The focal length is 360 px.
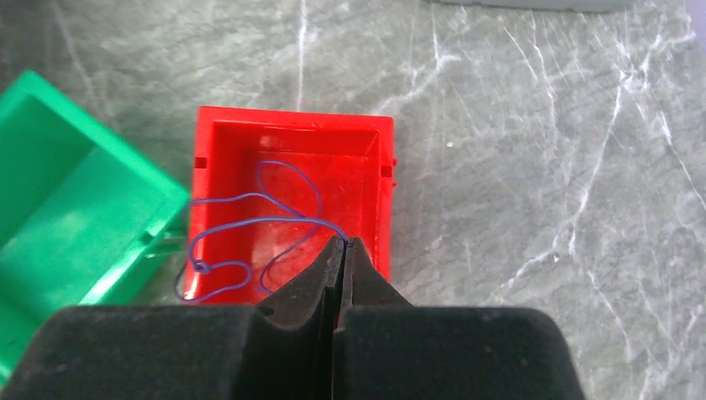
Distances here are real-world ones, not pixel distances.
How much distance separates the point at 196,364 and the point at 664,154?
42.4 cm

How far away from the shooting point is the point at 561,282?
12.22 inches

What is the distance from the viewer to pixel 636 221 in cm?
32.2

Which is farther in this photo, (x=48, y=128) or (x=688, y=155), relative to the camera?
(x=688, y=155)

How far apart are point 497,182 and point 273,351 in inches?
11.84

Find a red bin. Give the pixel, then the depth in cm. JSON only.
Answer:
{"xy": [291, 117], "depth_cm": 22.1}

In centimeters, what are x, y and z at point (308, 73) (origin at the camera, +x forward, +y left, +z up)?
(30.4, 4.3, 10.5)

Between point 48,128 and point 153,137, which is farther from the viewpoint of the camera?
point 153,137

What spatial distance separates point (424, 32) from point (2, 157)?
1.037 feet

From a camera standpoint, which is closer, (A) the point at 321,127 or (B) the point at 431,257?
(A) the point at 321,127

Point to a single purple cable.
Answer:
(201, 267)

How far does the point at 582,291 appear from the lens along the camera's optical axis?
31.2cm

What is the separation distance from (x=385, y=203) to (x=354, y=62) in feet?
0.488

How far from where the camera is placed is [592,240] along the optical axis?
1.037ft

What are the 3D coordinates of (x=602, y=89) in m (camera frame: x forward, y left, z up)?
(0.329, -0.223, 0.100)

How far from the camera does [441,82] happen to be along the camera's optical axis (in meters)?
0.315

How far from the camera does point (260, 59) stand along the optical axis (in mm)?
301

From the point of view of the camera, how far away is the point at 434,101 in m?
0.312

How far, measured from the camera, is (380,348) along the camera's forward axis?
0.101ft
